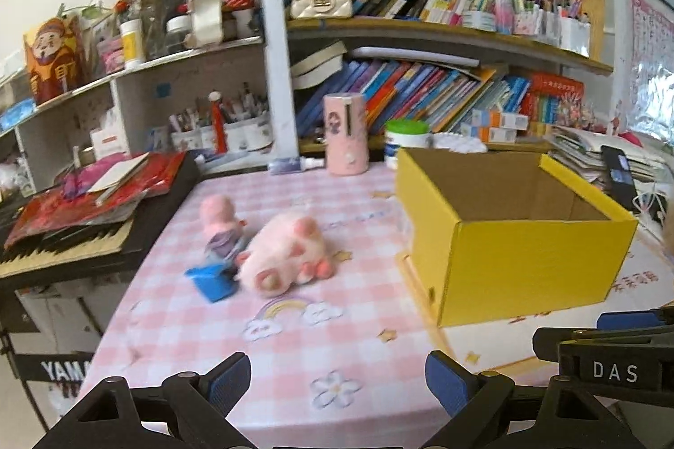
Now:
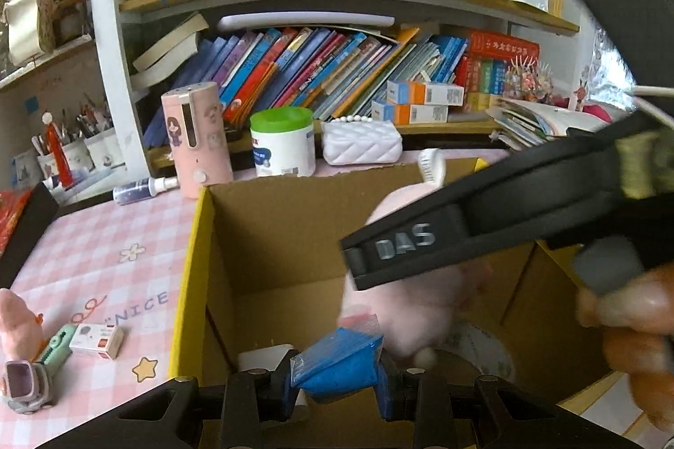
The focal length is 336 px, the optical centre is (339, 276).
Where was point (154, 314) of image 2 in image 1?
[339, 230]
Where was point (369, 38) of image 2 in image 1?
[460, 75]
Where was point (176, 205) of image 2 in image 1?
[326, 177]
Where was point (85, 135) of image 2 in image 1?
[224, 121]
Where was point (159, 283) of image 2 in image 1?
[335, 216]
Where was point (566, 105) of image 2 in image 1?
[604, 131]
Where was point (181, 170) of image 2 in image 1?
[332, 153]
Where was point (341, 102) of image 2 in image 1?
[441, 121]
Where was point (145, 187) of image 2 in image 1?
[298, 163]
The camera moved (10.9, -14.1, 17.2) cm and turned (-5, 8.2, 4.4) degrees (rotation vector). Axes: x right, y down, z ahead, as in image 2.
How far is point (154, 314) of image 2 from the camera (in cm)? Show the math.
Match in image 1: (339, 230)
Lens distortion: too large to triangulate
Depth by eye ≈ 29.7 cm
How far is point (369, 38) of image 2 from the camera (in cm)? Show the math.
Match in image 1: (460, 75)
Lens distortion: too large to triangulate
Depth by eye ≈ 51.2 cm
